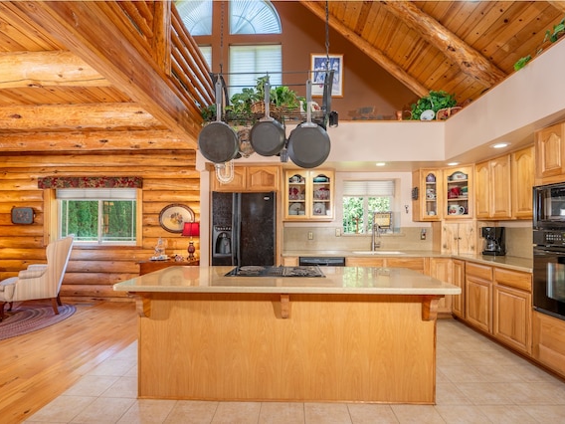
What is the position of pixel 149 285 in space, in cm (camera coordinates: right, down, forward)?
(-83, 46, 216)

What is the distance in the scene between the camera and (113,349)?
11.4 ft

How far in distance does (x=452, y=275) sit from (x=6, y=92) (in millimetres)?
5461

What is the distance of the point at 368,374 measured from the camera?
8.02 feet

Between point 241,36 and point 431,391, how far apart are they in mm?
5925

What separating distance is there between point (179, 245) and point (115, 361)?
2622 mm

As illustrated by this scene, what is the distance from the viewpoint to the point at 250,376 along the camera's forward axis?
2.46 m

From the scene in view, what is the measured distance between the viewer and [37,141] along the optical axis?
4.89 meters

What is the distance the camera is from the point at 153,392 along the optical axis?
2.47 m

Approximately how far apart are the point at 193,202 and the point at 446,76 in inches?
167

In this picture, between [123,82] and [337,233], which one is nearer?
[123,82]

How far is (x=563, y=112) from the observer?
2.69m

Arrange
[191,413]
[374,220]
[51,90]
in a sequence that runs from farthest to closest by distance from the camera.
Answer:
[374,220]
[51,90]
[191,413]

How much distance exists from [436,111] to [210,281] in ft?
12.6

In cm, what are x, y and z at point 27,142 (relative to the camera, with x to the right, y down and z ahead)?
(-363, -98, 490)

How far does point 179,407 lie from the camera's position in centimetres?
236

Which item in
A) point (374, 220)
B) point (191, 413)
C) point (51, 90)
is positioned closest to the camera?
point (191, 413)

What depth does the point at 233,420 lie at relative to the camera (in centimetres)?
222

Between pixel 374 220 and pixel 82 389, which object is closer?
pixel 82 389

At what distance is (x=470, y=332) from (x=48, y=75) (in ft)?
15.9

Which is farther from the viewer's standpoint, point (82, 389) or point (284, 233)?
point (284, 233)

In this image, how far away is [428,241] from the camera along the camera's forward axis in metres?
5.14

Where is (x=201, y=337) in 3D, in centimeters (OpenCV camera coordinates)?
(-57, 89, 247)
